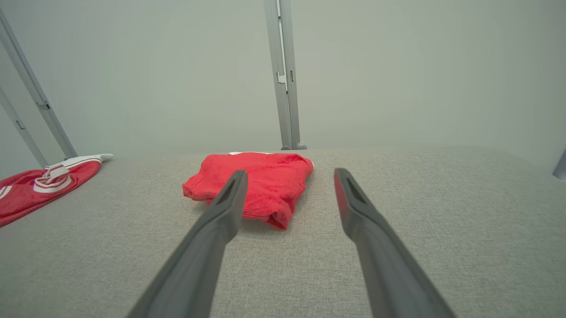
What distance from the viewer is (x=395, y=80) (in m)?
0.688

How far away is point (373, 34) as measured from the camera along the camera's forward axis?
0.641 m

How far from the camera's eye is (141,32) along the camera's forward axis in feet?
2.366

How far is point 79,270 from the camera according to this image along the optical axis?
255mm

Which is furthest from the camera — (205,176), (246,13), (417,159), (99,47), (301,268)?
(99,47)

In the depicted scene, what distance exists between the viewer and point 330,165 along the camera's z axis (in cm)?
41.1

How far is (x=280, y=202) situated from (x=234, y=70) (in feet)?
2.021

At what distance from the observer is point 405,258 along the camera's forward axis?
0.207 ft

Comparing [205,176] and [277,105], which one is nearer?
[205,176]

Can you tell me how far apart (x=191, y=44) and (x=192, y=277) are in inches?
32.48

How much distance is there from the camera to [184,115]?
32.92 inches

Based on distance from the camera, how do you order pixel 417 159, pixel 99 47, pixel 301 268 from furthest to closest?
pixel 99 47
pixel 417 159
pixel 301 268

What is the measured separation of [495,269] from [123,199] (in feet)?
1.692

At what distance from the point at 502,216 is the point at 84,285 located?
0.503m

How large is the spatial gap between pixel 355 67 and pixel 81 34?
0.965 metres

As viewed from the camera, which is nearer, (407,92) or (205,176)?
(205,176)

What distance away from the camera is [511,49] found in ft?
1.962

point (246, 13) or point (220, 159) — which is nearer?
point (220, 159)

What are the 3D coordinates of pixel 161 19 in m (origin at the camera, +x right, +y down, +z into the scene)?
(-0.394, -0.453, 0.694)

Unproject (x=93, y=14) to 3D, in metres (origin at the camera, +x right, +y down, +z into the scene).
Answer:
(-0.647, -0.492, 0.711)

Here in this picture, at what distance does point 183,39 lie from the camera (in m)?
0.715

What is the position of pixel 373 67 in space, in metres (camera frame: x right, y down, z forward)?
(0.285, -0.284, 0.682)

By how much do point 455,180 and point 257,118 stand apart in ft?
2.038
